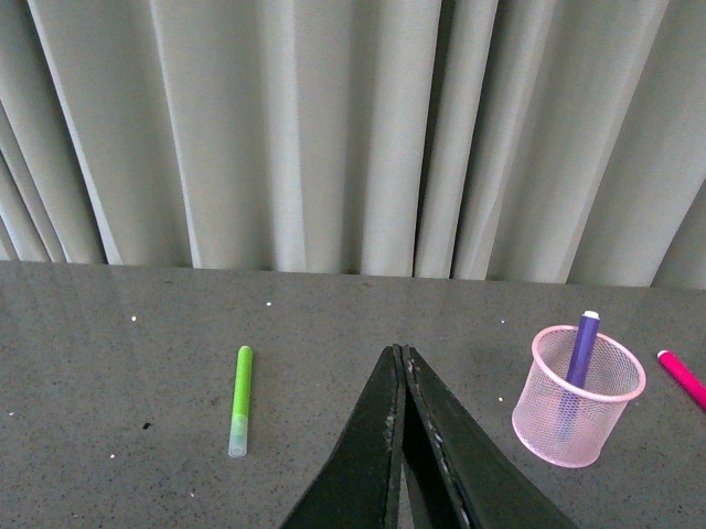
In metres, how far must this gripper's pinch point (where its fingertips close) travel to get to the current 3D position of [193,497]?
0.33

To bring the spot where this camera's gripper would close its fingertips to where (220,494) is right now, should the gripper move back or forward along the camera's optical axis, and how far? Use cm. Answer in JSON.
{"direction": "forward", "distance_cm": 25.6}

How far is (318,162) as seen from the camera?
0.57 meters

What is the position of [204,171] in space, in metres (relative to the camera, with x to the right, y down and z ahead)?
(-0.195, -0.131, 0.576)

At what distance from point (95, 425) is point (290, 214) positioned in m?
0.34

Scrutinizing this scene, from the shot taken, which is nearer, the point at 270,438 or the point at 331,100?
the point at 270,438

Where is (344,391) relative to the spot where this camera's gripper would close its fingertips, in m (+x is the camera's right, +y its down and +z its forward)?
(-0.017, 0.106, 0.361)

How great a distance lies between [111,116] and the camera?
542 mm

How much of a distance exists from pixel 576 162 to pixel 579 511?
421 mm

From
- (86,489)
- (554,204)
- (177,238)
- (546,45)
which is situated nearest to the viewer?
(86,489)

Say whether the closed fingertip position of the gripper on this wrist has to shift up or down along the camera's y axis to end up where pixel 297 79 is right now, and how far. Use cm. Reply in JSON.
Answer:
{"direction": "up", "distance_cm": 24.1}

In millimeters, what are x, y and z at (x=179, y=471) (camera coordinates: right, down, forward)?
(-148, 171, 373)

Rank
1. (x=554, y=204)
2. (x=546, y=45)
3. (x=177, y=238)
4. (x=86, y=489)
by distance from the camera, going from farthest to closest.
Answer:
(x=177, y=238)
(x=554, y=204)
(x=546, y=45)
(x=86, y=489)

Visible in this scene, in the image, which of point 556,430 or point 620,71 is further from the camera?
point 620,71

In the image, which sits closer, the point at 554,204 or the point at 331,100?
the point at 331,100

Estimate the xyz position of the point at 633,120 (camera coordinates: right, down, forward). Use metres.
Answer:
(0.373, -0.200, 0.578)

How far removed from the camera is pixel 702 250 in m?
0.66

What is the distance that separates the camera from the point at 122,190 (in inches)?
23.39

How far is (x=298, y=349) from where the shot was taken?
1.693ft

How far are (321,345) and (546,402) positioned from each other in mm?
253

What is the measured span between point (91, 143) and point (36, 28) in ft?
0.41

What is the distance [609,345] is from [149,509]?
1.369 ft

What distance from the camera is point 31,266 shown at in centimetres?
64.3

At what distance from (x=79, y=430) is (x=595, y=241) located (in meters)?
0.70

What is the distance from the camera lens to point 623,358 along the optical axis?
38.9 cm

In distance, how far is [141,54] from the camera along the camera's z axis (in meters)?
0.53

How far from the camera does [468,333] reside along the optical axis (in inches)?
21.96
